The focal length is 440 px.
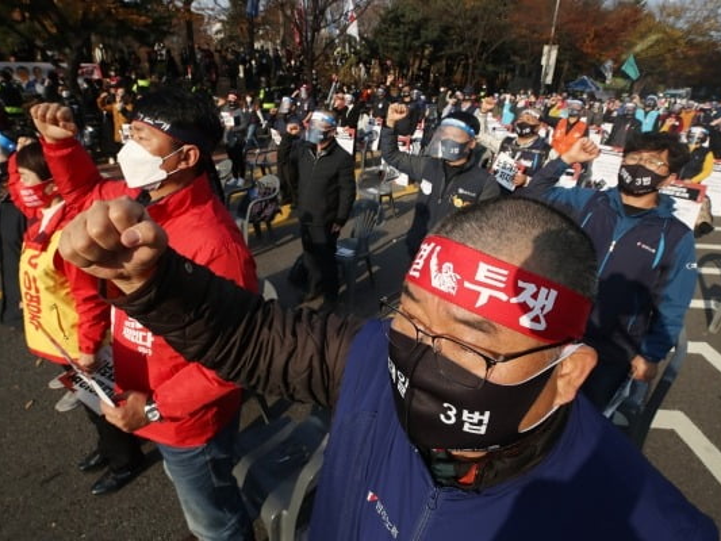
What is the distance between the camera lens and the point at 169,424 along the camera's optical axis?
186 cm

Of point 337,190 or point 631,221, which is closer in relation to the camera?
point 631,221

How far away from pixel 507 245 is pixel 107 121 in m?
16.0

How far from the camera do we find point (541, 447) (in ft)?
3.72

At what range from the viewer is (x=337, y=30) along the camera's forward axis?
2005 cm

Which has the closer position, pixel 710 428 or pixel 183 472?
pixel 183 472

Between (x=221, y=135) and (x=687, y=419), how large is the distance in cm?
453

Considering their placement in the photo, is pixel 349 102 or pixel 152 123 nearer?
pixel 152 123

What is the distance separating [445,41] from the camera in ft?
116

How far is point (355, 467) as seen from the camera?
50.8 inches

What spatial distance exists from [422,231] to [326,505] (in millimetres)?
3338

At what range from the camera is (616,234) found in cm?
287

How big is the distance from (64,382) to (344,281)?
174 inches

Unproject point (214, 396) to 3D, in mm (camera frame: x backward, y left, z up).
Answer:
(-1827, 615, -532)

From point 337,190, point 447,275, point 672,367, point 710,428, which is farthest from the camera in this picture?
point 337,190

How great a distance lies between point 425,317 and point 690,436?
393cm

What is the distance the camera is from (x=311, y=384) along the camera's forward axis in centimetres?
156

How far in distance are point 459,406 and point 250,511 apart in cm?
198

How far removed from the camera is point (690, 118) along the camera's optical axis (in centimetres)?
1696

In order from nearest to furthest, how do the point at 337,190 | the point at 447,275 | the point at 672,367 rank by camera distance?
the point at 447,275
the point at 672,367
the point at 337,190

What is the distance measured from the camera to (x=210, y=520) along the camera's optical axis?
211 centimetres

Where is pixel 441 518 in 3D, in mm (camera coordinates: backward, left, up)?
(-1072, -198, -607)

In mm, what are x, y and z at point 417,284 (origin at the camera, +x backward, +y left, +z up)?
(-1155, -149, -38)
